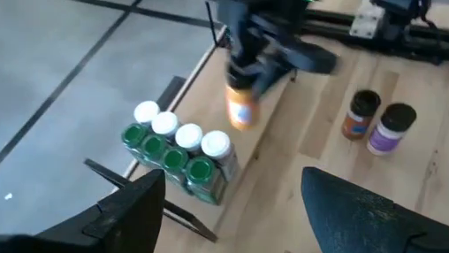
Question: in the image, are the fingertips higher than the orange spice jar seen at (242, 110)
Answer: no

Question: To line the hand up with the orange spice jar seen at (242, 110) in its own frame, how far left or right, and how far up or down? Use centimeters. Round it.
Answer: right: 4 cm / down: 5 cm

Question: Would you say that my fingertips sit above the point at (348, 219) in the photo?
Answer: yes

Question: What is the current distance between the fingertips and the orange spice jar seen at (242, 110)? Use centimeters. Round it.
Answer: approx. 30 cm

